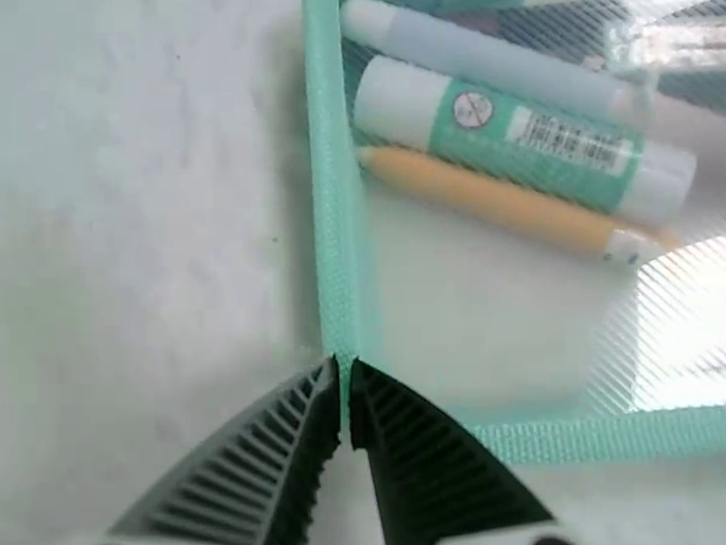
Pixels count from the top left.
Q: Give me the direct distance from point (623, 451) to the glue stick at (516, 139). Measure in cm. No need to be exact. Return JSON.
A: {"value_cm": 8}
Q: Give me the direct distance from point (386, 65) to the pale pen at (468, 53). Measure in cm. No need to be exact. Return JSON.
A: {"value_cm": 2}
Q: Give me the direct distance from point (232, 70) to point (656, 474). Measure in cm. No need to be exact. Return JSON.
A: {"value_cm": 16}
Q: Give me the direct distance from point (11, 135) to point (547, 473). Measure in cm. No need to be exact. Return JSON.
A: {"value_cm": 18}
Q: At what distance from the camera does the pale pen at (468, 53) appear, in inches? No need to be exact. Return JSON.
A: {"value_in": 6}
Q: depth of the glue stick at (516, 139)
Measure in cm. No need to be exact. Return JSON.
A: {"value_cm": 14}
